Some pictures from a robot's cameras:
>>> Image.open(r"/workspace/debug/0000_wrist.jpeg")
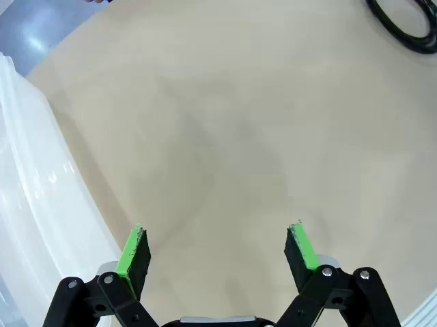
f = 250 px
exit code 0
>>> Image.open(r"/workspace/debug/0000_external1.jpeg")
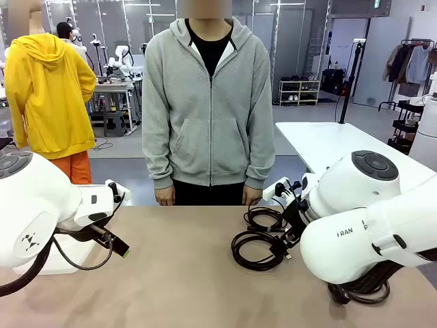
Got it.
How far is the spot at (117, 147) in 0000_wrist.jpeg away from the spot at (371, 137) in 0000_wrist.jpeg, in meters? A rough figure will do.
Around 0.28 m.
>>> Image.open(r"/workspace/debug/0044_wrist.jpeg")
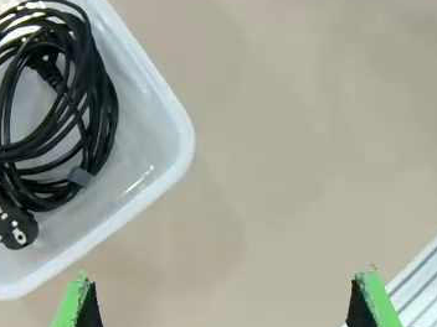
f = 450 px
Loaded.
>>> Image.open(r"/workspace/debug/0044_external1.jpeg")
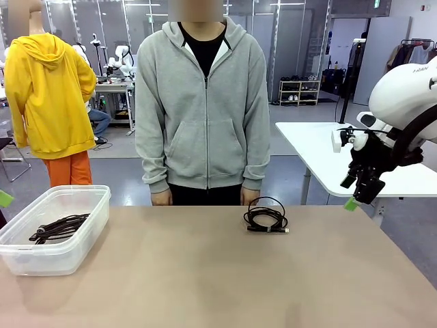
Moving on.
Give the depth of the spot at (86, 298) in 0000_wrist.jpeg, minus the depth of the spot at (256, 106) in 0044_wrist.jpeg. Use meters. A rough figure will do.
-0.37 m.
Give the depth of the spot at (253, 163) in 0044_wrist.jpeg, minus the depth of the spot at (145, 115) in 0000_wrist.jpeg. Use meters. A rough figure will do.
0.18 m.
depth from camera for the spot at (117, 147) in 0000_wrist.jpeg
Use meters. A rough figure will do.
Around 0.26 m.
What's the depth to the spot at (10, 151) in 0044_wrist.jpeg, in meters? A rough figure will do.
Around 0.33 m.
